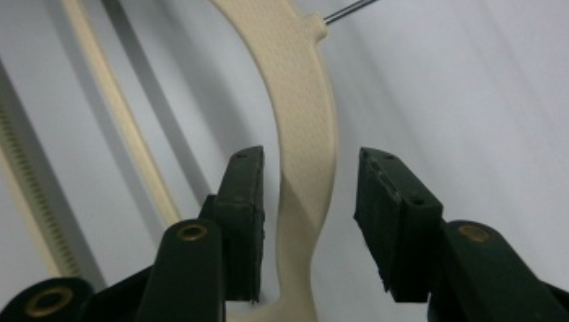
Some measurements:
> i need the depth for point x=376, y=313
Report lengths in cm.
roughly 15 cm
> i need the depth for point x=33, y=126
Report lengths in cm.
roughly 15 cm
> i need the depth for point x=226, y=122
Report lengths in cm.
roughly 16 cm
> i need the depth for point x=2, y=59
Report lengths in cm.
roughly 15 cm
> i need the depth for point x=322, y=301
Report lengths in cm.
roughly 15 cm
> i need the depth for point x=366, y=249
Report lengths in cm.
roughly 15 cm
